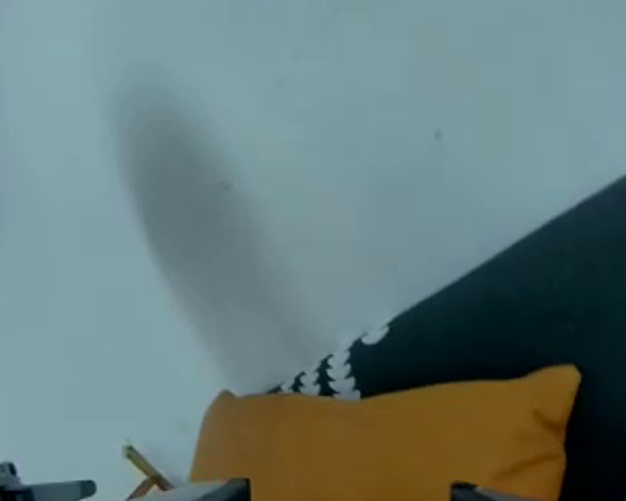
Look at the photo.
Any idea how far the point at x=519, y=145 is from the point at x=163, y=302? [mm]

629 mm

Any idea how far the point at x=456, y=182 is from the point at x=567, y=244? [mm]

120 mm

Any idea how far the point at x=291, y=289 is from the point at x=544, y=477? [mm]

363 mm

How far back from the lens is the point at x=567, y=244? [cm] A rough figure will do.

23 cm

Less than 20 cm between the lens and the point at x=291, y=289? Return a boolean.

false

